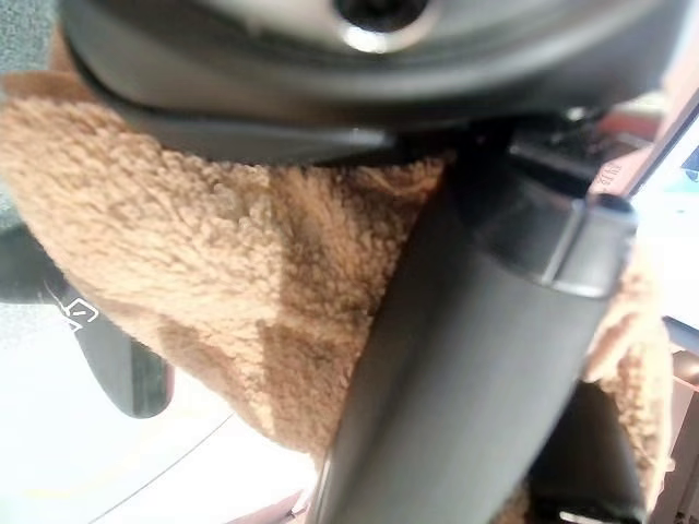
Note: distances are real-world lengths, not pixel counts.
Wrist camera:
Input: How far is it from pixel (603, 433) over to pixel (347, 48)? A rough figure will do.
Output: 0.10 m
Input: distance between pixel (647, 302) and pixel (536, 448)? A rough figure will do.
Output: 0.04 m
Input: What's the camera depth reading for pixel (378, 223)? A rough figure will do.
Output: 0.07 m
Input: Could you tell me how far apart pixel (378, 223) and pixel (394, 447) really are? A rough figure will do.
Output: 0.04 m
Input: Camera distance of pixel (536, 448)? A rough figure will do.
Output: 0.06 m
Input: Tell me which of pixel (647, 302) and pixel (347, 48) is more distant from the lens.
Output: pixel (647, 302)
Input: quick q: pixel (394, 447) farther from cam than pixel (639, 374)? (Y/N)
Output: N
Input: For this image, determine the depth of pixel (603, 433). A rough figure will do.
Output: 0.08 m
